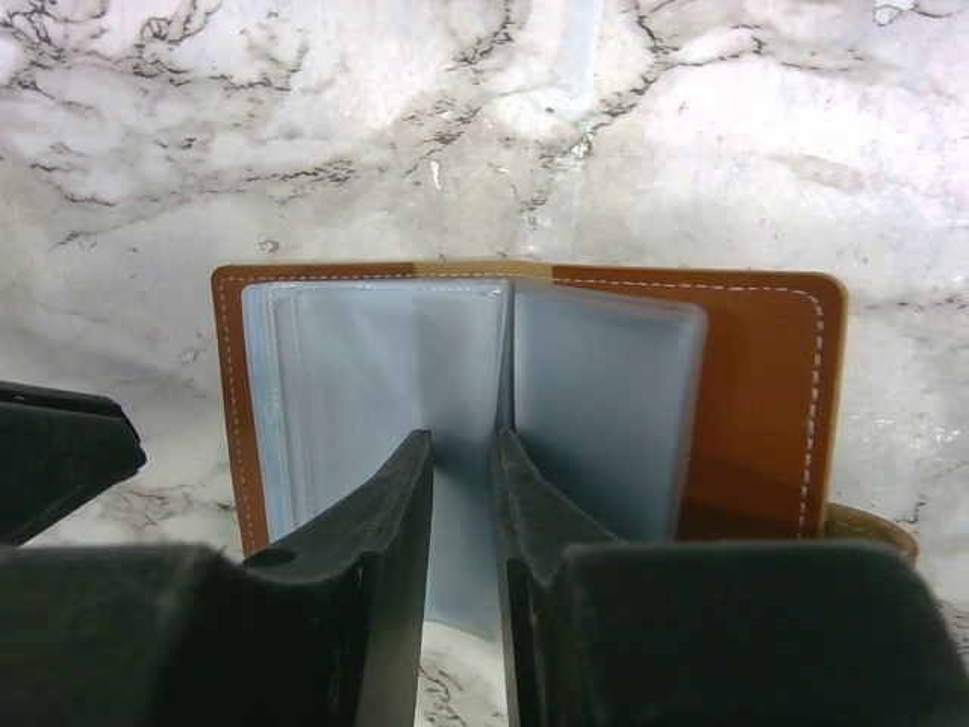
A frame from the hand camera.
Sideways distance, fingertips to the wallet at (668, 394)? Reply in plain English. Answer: The left-right offset of the wallet at (668, 394) with respect to the end effector is 45 mm right.
